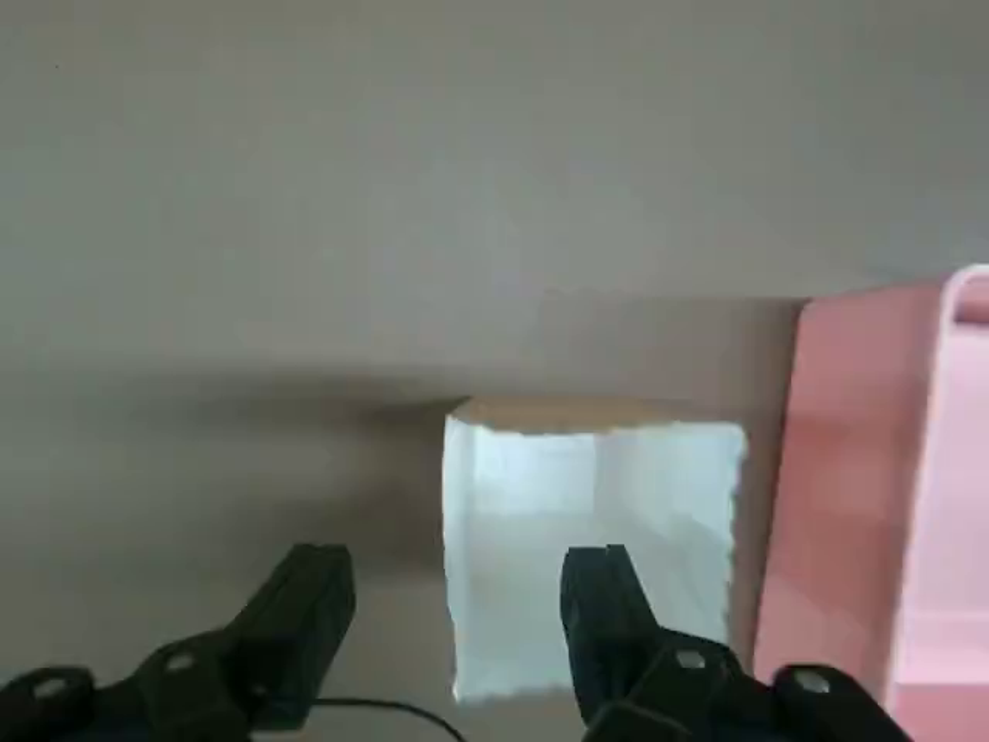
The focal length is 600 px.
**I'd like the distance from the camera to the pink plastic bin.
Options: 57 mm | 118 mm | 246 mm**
246 mm

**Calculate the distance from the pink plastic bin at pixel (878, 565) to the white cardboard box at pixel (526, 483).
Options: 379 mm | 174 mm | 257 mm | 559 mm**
174 mm

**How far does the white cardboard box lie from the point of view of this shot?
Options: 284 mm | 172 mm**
172 mm

